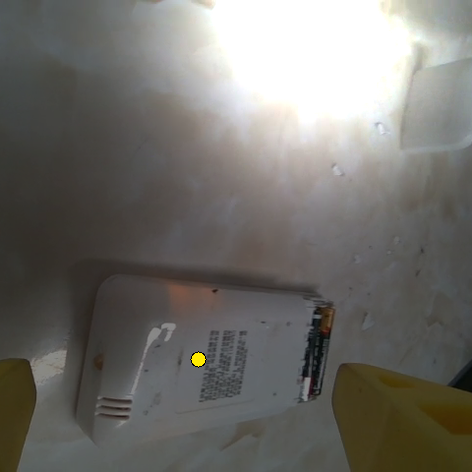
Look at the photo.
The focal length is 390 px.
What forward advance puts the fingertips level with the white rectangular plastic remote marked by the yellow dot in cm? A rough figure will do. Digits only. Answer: 3
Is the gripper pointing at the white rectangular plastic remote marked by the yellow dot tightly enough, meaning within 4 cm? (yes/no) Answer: Yes
